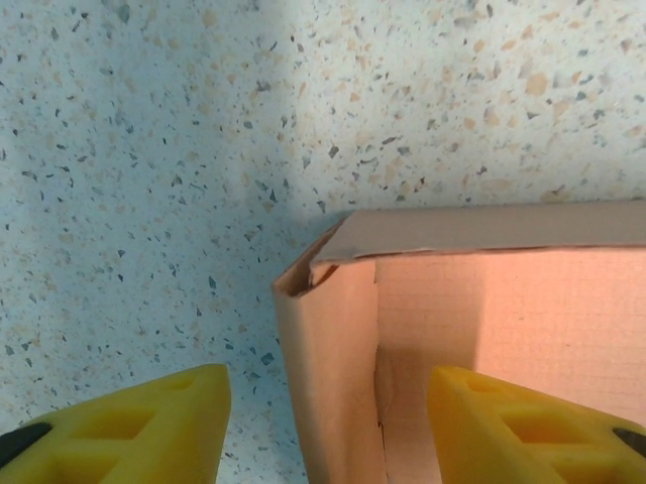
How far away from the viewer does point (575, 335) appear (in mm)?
92

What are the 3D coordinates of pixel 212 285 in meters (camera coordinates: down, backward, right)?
(0.013, -0.116, -0.033)

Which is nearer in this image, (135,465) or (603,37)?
(135,465)

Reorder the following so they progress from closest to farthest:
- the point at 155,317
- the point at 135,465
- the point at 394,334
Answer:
the point at 135,465 → the point at 394,334 → the point at 155,317

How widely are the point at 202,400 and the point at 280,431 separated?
0.194 ft

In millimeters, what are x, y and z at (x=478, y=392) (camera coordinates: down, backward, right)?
(29, -75, 30)

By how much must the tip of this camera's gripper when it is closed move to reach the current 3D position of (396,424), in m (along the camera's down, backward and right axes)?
(0.019, -0.020, 0.020)

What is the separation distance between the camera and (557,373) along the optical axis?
9.6 cm

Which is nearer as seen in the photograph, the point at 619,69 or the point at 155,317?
the point at 619,69

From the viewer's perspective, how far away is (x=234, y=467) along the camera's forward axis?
13.6cm

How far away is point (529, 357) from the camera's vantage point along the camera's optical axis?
0.097m

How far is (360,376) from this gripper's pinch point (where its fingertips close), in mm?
8

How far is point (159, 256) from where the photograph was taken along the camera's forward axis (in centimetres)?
11.7

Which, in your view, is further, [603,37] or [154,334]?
[154,334]

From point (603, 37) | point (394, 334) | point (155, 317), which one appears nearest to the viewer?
point (603, 37)

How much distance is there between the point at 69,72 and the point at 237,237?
65 mm

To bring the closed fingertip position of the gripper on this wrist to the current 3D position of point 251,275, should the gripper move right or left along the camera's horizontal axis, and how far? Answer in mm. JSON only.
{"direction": "left", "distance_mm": 21}

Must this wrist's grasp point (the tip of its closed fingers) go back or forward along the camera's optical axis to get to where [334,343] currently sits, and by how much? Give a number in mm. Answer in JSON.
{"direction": "back", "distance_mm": 19}

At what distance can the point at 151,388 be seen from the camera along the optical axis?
0.076 metres

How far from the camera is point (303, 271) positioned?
2.70 inches

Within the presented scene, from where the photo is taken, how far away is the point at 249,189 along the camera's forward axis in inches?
4.09

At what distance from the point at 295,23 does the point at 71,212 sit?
0.088m

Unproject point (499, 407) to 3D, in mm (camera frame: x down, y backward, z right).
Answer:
(29, -69, 31)

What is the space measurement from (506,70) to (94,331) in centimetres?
14.4

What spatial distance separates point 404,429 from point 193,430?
0.066 metres

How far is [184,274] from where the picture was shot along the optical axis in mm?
117

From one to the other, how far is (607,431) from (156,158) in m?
0.115
